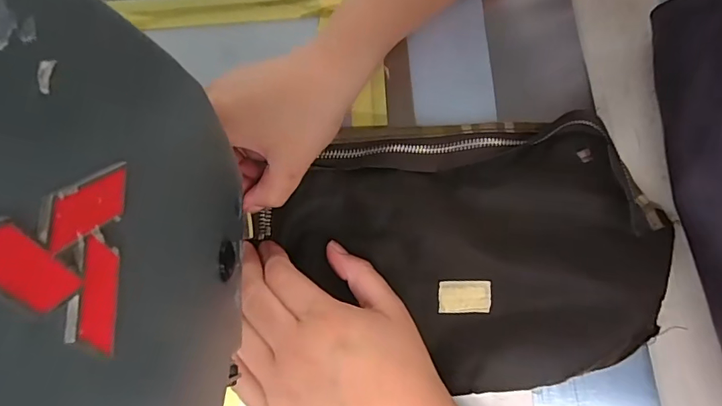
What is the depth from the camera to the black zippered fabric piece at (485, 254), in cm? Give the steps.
Edges: (249, 241), (651, 203)
Physical size across the view: about 24.3 cm
Size in pixels = sqrt((651 - 249)^2 + (241 - 203)^2) = 404 px
Focal length: about 450 px
Distance = focal length * physical size / size in pixels = 450 * 24.3 / 404 = 27.1 cm
